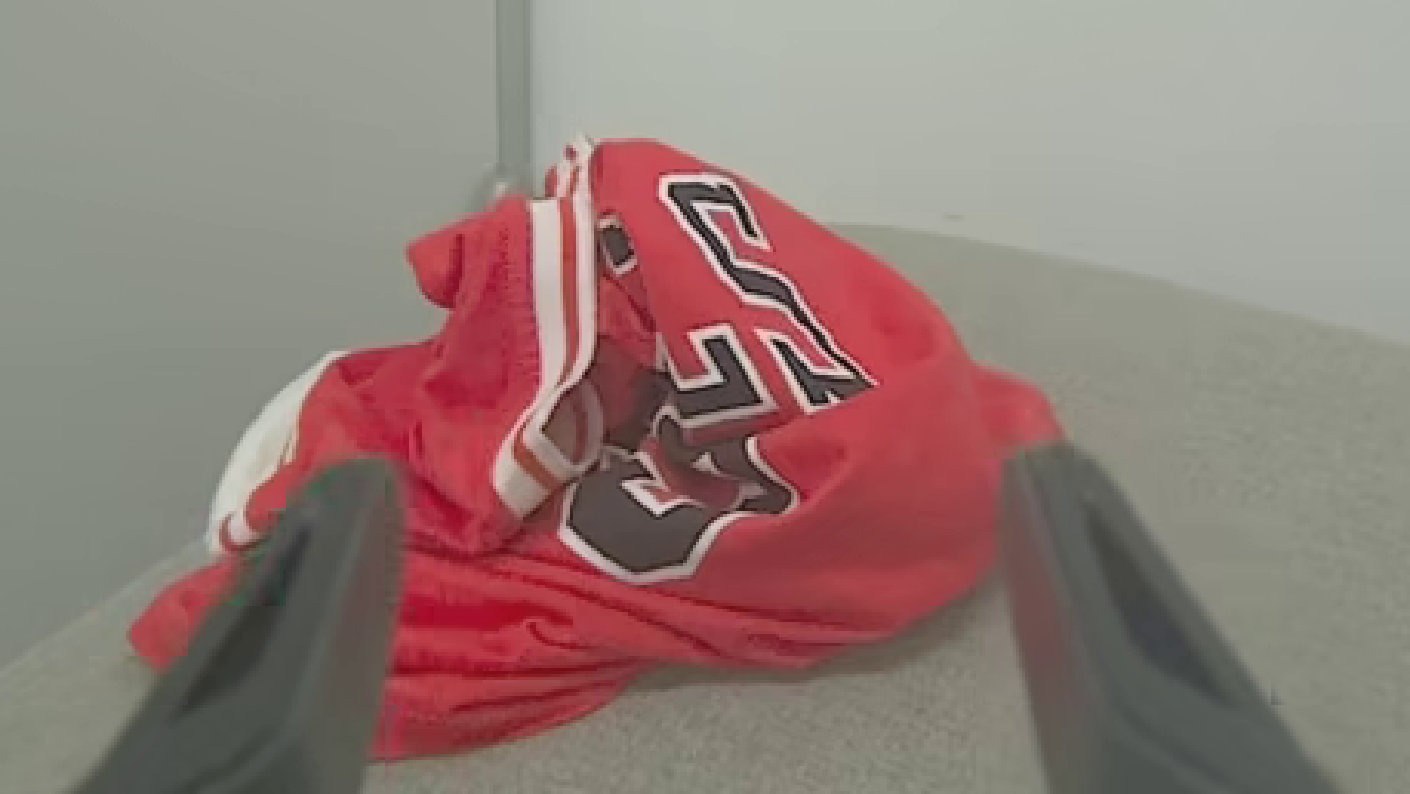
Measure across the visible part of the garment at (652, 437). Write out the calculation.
True span: about 13.9 cm
Endpoints: (476, 743), (787, 205)
Apparent span = sqrt((787 - 476)^2 + (743 - 205)^2) = 621 px
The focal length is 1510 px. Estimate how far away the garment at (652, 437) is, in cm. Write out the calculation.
Distance from the camera = focal length * true span / apparent span = 1510 * 13.9 / 621 = 33.8 cm
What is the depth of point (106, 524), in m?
0.722
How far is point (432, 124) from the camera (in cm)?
83.8
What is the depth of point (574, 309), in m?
0.340
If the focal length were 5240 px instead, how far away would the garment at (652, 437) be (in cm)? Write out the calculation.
Distance from the camera = focal length * true span / apparent span = 5240 * 13.9 / 621 = 117.3 cm
